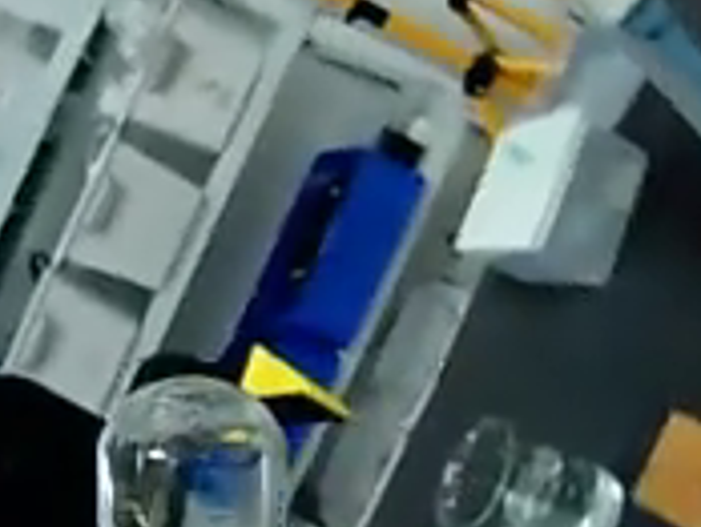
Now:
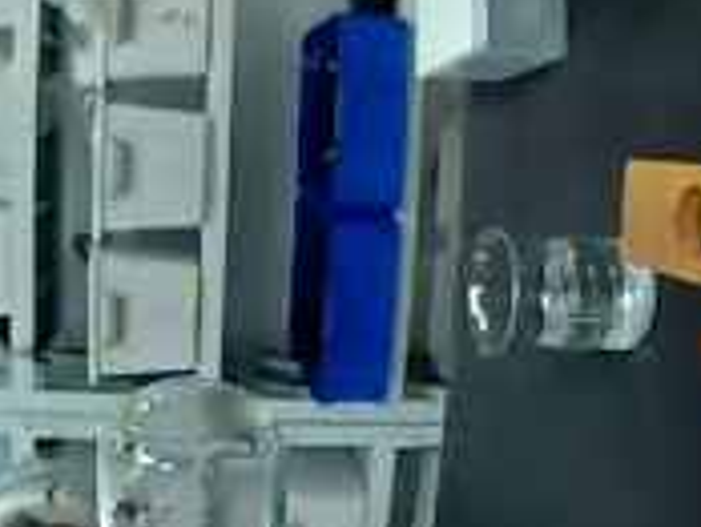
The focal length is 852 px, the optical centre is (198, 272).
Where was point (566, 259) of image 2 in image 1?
[549, 469]
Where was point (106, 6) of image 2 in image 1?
[157, 50]
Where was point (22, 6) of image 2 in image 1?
[79, 15]
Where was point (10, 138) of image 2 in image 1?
[13, 133]
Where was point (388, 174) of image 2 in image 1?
[349, 314]
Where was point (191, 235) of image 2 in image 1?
[143, 295]
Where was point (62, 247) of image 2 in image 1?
[16, 256]
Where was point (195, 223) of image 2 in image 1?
[152, 286]
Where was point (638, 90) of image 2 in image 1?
[669, 346]
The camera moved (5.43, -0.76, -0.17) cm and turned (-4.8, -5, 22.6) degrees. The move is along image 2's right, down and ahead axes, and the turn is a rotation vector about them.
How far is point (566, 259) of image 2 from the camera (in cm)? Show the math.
Match in image 1: (549, 469)
Lens distortion: too large to triangulate
Depth by eye: about 38.4 cm
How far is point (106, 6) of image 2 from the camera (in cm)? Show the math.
Match in image 1: (157, 50)
Lens distortion: too large to triangulate
Depth by eye: about 168.6 cm
